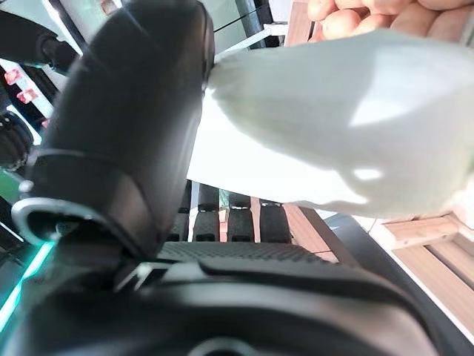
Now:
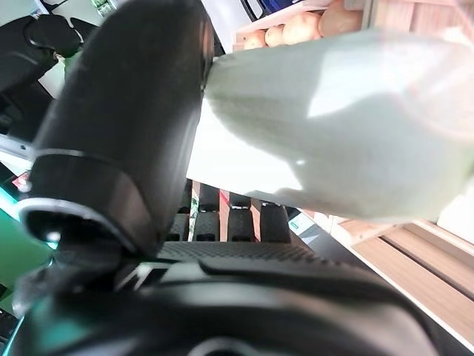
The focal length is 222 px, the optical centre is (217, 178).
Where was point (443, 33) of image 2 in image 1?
out of view
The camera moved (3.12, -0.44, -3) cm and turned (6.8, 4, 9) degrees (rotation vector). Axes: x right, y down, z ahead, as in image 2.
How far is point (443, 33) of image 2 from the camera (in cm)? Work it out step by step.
Same point in image 1: out of view, so can't triangulate
Depth ~ 28.2 cm
